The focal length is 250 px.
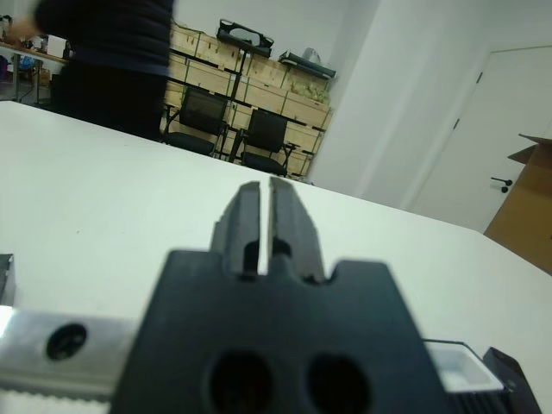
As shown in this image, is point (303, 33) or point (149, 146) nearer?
point (149, 146)

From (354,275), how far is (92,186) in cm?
39.1

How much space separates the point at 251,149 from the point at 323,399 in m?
3.001

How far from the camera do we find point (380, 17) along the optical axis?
2269 mm

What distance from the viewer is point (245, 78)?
2903 mm

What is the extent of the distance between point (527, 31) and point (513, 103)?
57.0cm

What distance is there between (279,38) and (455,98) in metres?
1.943

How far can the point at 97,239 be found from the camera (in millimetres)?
256

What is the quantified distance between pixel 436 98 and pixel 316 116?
116.1 cm

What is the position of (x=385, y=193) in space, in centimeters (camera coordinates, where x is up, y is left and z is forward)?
(15.7, -136.0, 276.6)

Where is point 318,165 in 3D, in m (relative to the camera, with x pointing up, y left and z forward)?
(0.503, -0.677, 2.977)

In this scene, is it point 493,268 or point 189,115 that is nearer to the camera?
point 493,268

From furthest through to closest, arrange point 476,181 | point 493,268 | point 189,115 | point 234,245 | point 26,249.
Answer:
point 189,115 → point 476,181 → point 493,268 → point 26,249 → point 234,245

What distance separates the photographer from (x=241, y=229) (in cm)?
7.9

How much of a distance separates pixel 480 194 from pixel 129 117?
2.567 m

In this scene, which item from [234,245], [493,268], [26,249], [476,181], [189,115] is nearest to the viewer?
[234,245]

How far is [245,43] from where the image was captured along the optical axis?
268.7 centimetres

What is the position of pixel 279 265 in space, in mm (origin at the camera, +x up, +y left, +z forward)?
(-14, -5, 64)

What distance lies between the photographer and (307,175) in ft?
10.417

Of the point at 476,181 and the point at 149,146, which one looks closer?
the point at 149,146

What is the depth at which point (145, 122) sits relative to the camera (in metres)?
0.977

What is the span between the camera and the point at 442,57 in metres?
2.355

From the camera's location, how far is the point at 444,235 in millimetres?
667
